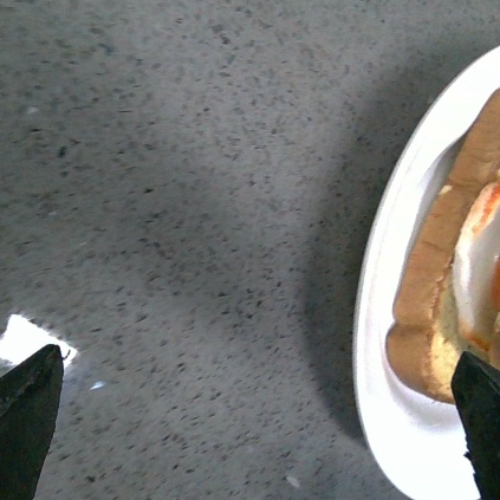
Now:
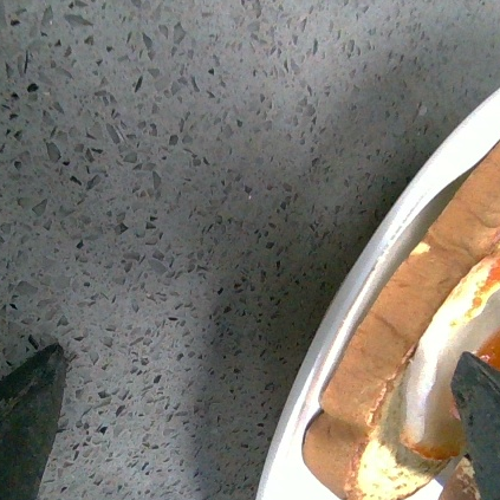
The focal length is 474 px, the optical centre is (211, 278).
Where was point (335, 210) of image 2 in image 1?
[379, 171]
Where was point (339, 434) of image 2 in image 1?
[411, 332]
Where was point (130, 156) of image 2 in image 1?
[252, 142]
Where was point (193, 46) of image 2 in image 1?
[278, 79]
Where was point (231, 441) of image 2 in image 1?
[331, 342]
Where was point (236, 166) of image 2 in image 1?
[310, 144]
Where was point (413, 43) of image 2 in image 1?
[412, 57]
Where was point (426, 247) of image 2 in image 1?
[449, 187]
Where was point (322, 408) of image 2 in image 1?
[395, 318]
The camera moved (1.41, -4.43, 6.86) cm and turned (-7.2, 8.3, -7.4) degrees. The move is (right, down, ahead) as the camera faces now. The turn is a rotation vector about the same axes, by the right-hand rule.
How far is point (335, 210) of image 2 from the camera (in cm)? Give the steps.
Match in image 1: (379, 171)
Lens distortion: small
Without the rotation = (379, 171) rotated by (7.2, -8.3, 7.4) degrees = (325, 131)
Shift in y = 131 - 210 = -79 px
Pixels from centre = 131 - 278 = -147 px
Depth = (focal length * move down - pixels from centre * move ahead) / shift = (474 * (-4.43) - (-147) * 6.86) / (-79) = (-2099.82 - (-1008.42)) / (-79) = -1091.4 / (-79) = 13.8 cm
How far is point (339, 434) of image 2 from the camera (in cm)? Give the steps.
Match in image 1: (411, 332)
Lens distortion: small
Without the rotation = (411, 332) rotated by (7.2, -8.3, 7.4) degrees = (329, 291)
Shift in y = 291 - 434 = -143 px
Pixels from centre = 291 - 278 = 13 px
Depth = (focal length * move down - pixels from centre * move ahead) / shift = (474 * (-4.43) - 13 * 6.86) / (-143) = (-2099.82 - 89.18) / (-143) = -2189 / (-143) = 15.3 cm
